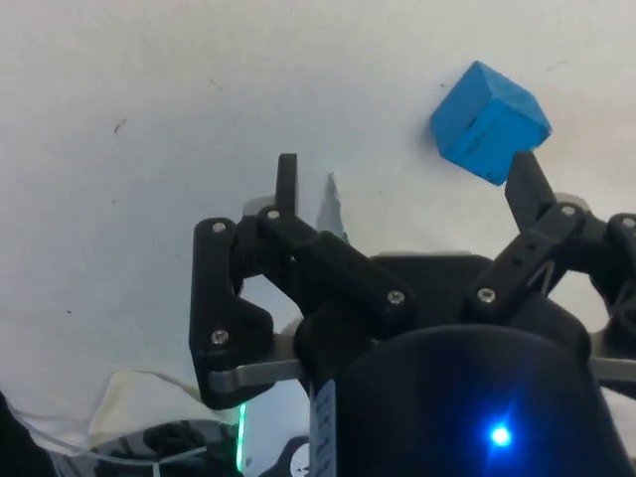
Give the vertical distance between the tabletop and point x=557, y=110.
0.0 centimetres

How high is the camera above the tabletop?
37.9 centimetres

